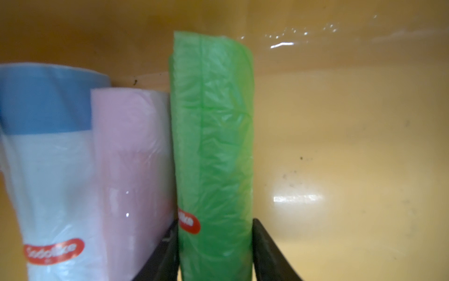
<question>What's the spacing between the jaw tips and the pink roll @ [131, 158]?</question>
<answer>61 mm.</answer>
<question>gripper has to go left to reach the white roll @ [48, 182]?</question>
<answer>Yes.</answer>
<question>Is moving up or moving down in the wrist cam view what aims the gripper at the white roll @ [48, 182]?</question>
<answer>Up.</answer>
